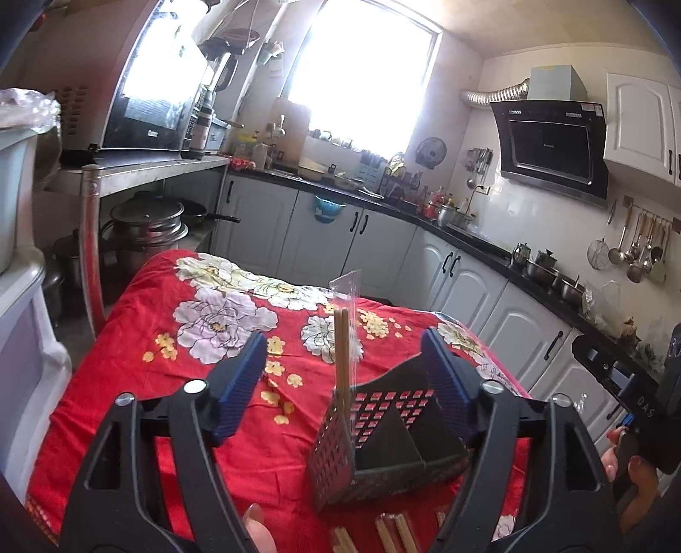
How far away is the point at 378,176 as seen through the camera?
2053 mm

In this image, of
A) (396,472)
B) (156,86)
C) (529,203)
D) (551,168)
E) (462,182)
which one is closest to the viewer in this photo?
(396,472)

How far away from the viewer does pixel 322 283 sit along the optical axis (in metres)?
1.722

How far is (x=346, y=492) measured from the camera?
0.150m

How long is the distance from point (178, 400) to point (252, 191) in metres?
1.447

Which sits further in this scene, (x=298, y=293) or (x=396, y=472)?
(x=298, y=293)

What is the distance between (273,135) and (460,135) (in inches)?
67.86

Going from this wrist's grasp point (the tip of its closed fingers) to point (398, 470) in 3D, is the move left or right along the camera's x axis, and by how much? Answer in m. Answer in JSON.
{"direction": "right", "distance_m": 0.043}

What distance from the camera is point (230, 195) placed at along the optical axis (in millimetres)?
1331

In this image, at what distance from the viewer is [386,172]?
2.044m

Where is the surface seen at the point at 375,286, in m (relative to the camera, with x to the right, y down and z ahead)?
(0.249, 0.106, 1.841)

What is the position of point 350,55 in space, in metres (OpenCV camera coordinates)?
(0.086, -1.828, 1.657)

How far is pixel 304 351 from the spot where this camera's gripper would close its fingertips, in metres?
0.271

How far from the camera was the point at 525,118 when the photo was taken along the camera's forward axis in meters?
1.133

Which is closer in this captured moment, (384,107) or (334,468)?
(334,468)

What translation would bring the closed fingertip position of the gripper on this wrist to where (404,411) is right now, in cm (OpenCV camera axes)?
(6.4, 10.4, 9.8)

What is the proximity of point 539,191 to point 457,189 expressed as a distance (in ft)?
2.769

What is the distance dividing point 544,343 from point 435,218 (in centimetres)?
127.1

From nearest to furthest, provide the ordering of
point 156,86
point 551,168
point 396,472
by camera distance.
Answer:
point 396,472
point 156,86
point 551,168

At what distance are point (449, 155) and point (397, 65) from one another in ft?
3.184

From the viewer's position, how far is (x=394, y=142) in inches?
79.89

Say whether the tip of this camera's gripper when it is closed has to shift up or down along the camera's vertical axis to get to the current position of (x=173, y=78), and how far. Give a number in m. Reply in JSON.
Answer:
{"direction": "up", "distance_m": 0.419}

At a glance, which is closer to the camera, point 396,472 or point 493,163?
point 396,472

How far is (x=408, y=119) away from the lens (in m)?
1.968

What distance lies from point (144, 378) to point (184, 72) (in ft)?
1.904

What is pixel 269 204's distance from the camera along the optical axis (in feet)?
4.637

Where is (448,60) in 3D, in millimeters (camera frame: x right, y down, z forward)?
(1041, -2031, 1736)
